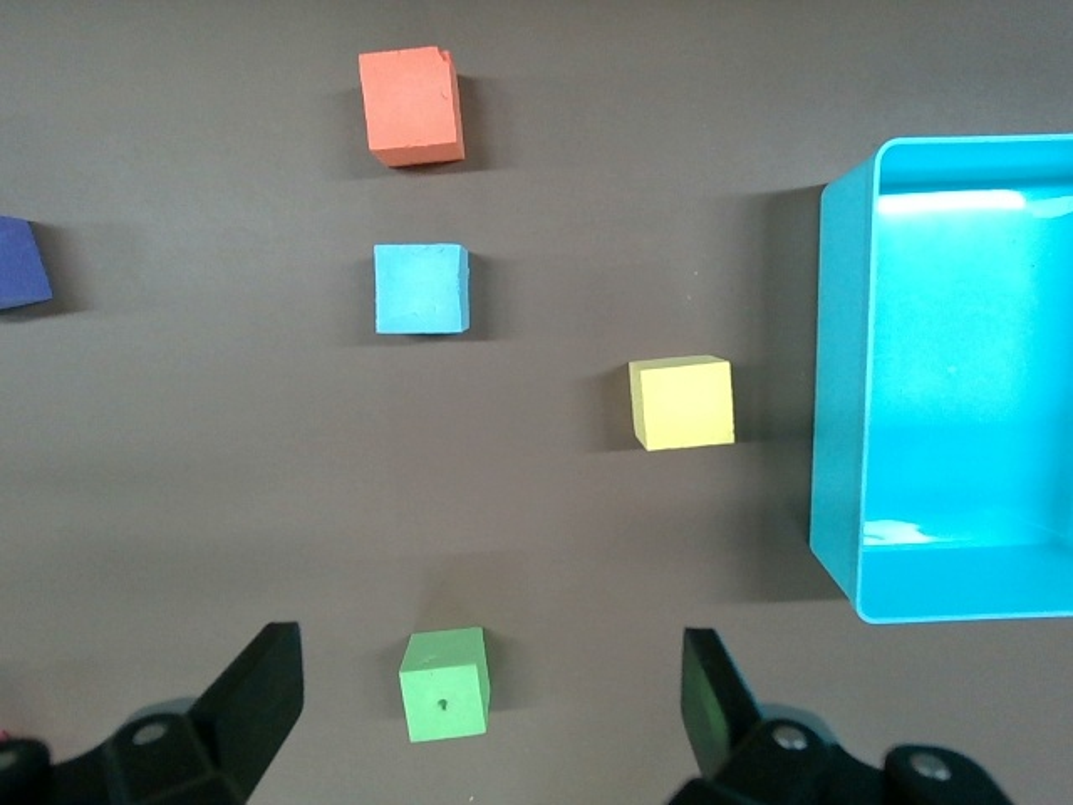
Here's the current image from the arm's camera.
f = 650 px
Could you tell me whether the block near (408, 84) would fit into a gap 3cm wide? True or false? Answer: false
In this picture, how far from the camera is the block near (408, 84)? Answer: about 431mm
